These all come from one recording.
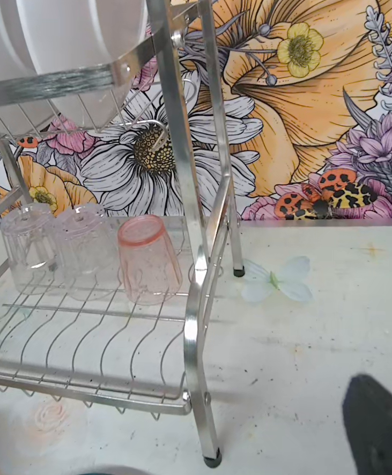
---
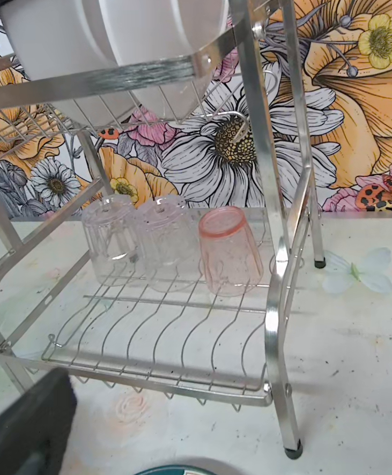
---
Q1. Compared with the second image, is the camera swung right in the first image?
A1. yes

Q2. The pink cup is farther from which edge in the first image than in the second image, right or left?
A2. right

